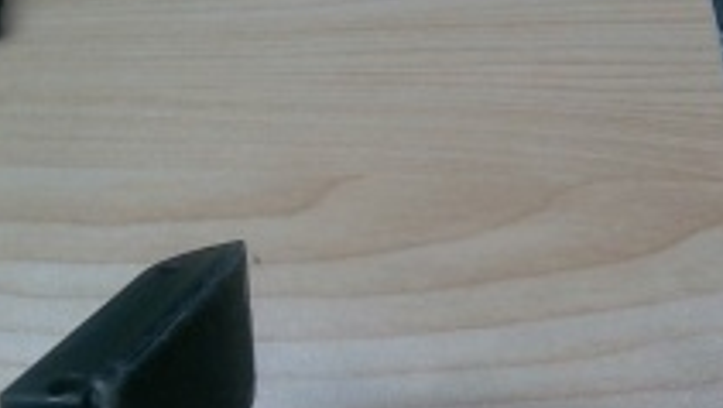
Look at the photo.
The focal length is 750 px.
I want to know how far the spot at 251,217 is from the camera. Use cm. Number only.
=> 17.8
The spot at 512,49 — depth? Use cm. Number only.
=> 21.2
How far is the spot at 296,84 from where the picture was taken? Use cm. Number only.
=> 21.4
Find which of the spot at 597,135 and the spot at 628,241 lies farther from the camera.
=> spot at 597,135
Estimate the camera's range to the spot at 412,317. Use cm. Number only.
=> 15.1
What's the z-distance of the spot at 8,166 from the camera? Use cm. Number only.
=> 20.6
